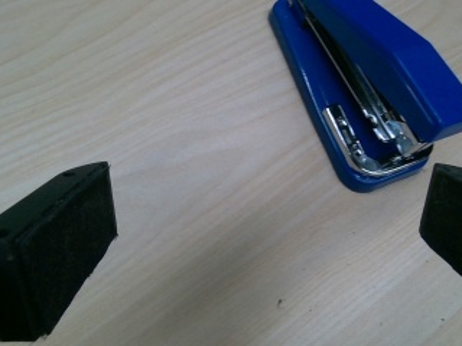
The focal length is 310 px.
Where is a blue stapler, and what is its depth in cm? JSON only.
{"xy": [390, 103], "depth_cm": 14.5}
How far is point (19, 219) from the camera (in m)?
0.061
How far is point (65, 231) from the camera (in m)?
0.068
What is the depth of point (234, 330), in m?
0.145
